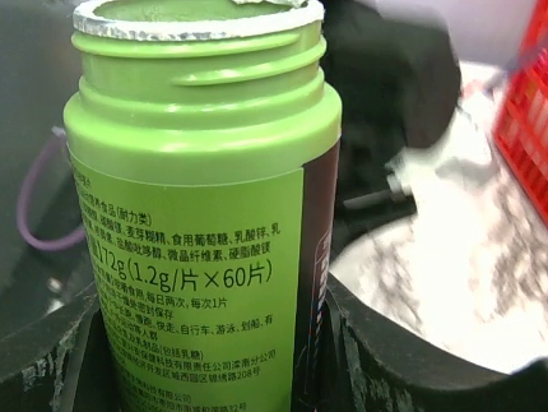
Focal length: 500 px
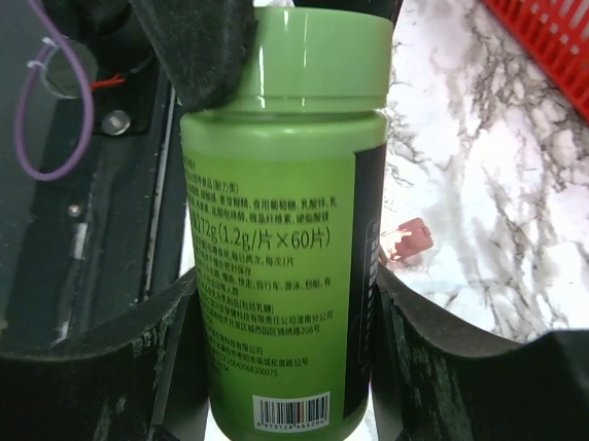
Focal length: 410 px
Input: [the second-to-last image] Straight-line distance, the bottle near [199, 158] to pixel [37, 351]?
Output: about 5 cm
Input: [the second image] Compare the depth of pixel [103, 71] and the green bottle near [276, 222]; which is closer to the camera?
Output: the green bottle near [276, 222]
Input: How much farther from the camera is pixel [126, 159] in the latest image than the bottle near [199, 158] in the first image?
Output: 35 cm
